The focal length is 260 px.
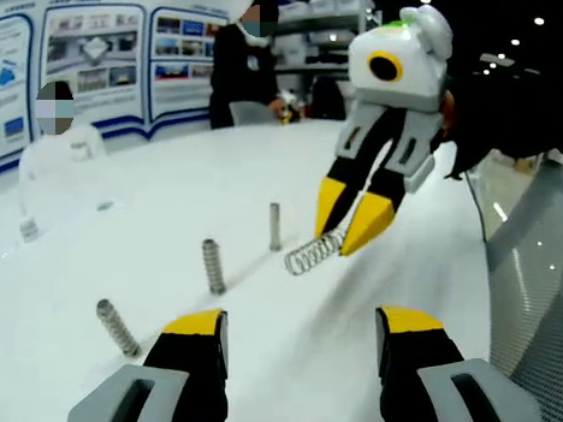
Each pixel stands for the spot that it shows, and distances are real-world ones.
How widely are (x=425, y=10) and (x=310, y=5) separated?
2.64 m

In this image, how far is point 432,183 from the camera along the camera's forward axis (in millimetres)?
521

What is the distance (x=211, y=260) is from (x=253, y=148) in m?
0.67

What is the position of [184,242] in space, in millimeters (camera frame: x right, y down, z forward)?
(-128, 43, 320)

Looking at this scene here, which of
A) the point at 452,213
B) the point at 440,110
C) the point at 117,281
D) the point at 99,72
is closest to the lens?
the point at 440,110

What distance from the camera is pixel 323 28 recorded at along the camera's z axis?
2.25 meters

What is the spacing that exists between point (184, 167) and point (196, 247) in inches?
15.30

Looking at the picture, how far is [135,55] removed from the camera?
1.59m

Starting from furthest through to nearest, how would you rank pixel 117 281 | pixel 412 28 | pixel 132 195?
1. pixel 132 195
2. pixel 117 281
3. pixel 412 28

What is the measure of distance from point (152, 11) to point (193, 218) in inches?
89.89

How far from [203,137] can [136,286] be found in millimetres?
936

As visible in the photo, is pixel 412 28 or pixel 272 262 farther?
pixel 272 262

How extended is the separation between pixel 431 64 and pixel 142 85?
2.30 metres

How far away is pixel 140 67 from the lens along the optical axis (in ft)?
5.50

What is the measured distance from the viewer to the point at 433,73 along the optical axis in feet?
0.46

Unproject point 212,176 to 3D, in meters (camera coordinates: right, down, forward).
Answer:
(-0.158, -0.078, 0.564)

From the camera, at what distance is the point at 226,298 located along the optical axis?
232 mm

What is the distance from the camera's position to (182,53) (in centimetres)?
192.8

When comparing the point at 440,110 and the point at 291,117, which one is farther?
the point at 291,117

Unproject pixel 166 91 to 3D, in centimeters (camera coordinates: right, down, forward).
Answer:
(-106.7, -105.9, 197.8)

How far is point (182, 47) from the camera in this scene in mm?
1902

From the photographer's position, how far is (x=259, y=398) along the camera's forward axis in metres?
0.14
